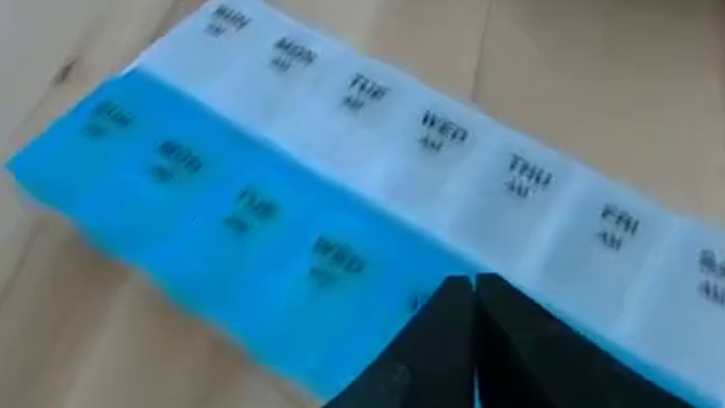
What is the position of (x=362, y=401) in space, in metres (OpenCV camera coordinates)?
(0.000, 0.020, 0.064)

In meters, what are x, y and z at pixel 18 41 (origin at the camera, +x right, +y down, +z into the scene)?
(-0.131, -0.063, 0.252)

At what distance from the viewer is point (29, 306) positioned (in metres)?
0.19

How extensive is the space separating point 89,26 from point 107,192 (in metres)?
0.12

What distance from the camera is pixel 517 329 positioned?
0.263ft

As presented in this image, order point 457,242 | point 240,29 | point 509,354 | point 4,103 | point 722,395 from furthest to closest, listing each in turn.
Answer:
point 4,103 > point 240,29 > point 457,242 > point 722,395 > point 509,354

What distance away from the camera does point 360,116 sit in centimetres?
17.7

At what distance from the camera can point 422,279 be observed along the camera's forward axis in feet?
0.49

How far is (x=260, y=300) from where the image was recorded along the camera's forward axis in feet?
0.50

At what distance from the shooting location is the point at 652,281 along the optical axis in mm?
144

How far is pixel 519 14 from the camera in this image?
0.25 meters

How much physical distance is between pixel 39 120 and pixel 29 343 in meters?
0.08

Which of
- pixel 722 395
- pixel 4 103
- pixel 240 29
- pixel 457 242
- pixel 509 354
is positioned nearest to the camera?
pixel 509 354

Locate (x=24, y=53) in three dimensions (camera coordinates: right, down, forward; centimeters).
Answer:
(-12.7, -5.7, 24.8)

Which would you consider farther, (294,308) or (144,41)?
(144,41)

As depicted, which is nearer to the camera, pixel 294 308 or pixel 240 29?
pixel 294 308

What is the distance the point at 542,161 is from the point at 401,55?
9.3 centimetres

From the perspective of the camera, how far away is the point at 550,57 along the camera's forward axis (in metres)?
0.23

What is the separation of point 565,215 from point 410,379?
0.10 m

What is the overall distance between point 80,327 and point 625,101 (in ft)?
0.64

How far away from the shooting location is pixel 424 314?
8.7 cm

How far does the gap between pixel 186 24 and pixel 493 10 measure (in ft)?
0.40

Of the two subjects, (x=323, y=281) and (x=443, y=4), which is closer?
(x=323, y=281)
